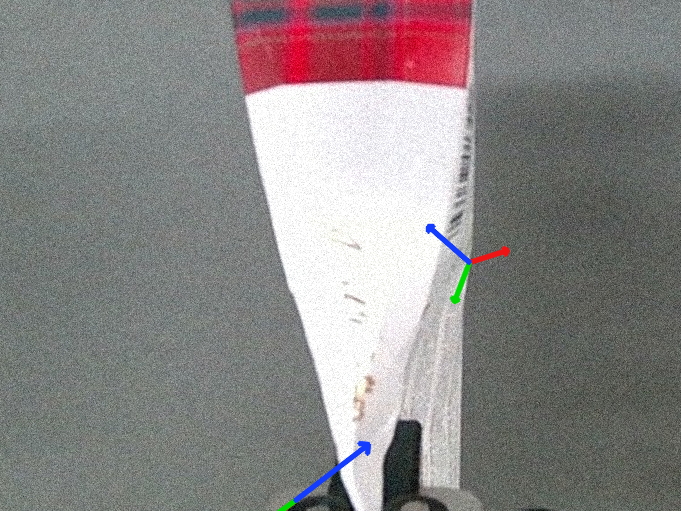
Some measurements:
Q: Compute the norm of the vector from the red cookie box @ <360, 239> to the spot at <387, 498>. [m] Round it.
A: 0.05 m
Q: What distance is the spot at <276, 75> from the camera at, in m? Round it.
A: 0.13 m
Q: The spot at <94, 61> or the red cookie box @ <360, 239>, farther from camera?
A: The spot at <94, 61>
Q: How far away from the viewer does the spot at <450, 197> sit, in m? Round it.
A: 0.12 m
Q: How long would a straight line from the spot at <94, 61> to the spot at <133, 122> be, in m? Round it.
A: 0.04 m
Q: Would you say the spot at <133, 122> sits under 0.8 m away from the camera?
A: Yes
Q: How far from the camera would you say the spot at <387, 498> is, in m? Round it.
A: 0.12 m
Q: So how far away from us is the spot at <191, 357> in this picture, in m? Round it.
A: 0.54 m
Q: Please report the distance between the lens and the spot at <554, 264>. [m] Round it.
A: 0.48 m
